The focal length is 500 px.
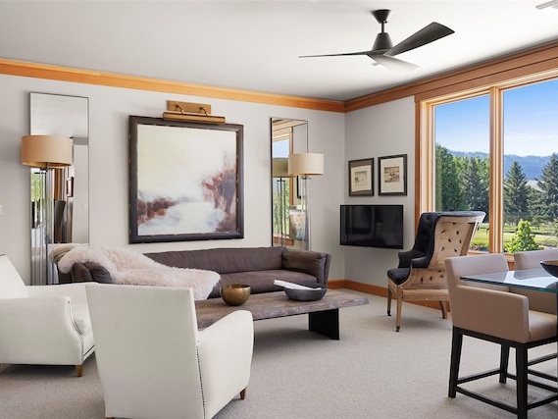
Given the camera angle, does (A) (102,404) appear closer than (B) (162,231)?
Yes

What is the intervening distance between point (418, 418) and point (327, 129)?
468cm

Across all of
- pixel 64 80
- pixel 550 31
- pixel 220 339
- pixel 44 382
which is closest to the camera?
pixel 220 339

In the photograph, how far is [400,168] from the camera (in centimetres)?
611

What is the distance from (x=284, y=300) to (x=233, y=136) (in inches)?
104

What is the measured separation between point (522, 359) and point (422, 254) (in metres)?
2.68

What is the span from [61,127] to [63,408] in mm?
3104

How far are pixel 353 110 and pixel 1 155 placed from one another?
4325 mm

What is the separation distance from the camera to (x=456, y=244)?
15.7 ft

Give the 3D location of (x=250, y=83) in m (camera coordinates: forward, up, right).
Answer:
(5.87, 1.47, -0.33)

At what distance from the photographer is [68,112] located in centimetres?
509

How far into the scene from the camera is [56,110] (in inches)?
198

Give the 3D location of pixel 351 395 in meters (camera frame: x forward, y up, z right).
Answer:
(3.10, -1.15, 0.45)

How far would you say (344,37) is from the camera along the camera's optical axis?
4278 millimetres

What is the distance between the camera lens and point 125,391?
2529 mm

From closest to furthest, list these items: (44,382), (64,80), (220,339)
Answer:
(220,339), (44,382), (64,80)

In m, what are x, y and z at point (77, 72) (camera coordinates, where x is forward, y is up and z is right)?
(5.15, 1.43, -2.09)

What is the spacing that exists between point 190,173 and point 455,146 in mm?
3014

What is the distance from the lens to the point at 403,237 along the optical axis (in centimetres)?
602

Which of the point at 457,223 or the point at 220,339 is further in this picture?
the point at 457,223

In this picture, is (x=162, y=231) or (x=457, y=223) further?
(x=162, y=231)

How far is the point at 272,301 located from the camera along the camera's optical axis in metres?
4.03

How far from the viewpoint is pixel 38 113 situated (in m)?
4.96
